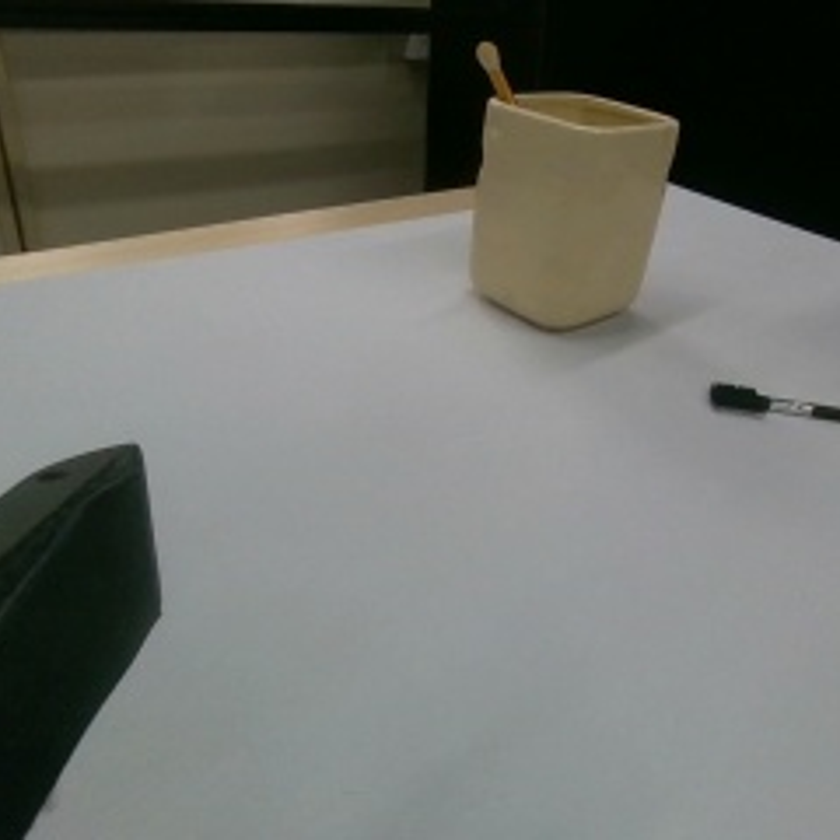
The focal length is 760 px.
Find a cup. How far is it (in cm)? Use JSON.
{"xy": [579, 148], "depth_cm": 36.4}
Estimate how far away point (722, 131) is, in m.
1.211
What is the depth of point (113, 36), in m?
1.369
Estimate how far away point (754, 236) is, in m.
0.608
